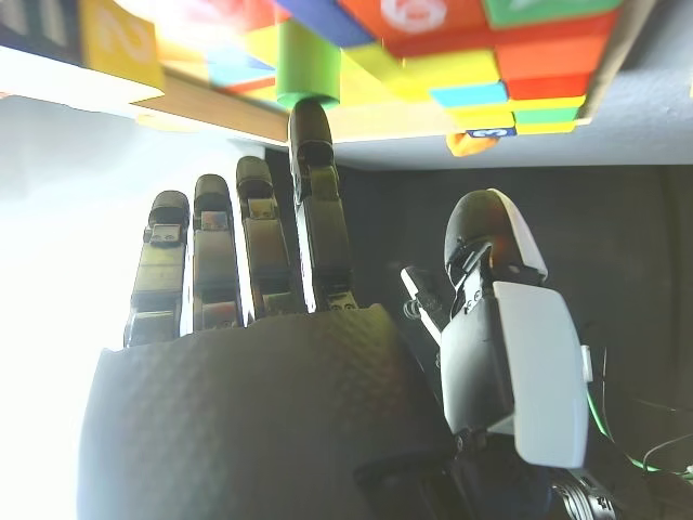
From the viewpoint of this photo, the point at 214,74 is 0.204 meters away.
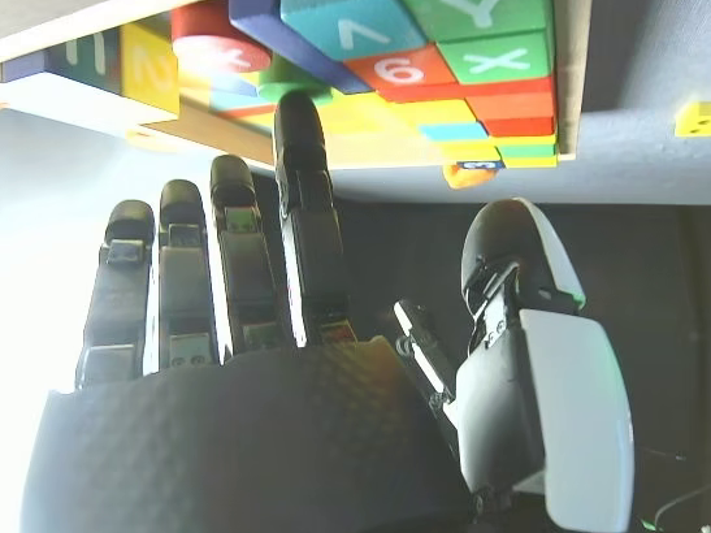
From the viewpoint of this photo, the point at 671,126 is 0.323 meters away.
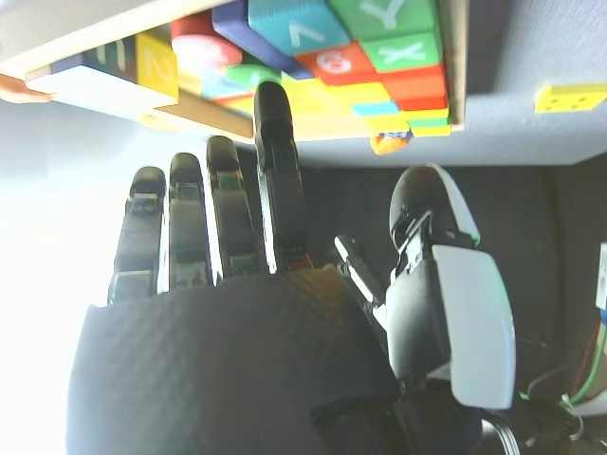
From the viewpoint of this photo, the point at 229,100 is 0.293 meters away.
